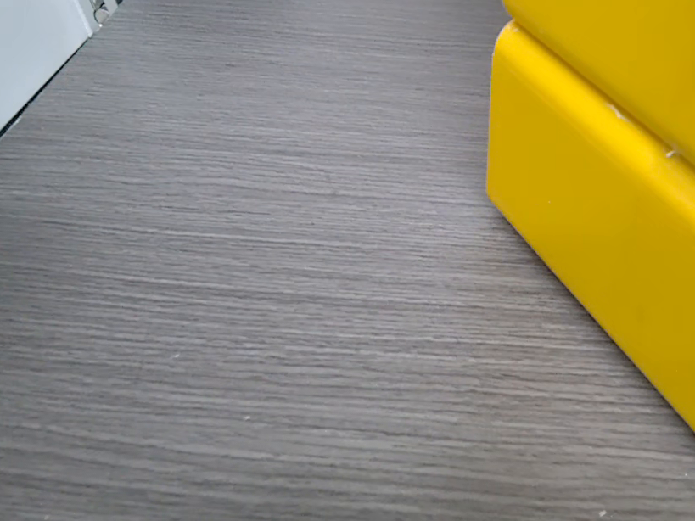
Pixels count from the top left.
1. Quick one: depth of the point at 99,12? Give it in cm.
47.9 cm.
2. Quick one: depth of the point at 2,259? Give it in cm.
25.9 cm.
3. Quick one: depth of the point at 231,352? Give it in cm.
21.3 cm.
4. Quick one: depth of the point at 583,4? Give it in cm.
15.4 cm.
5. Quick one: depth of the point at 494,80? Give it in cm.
20.9 cm.
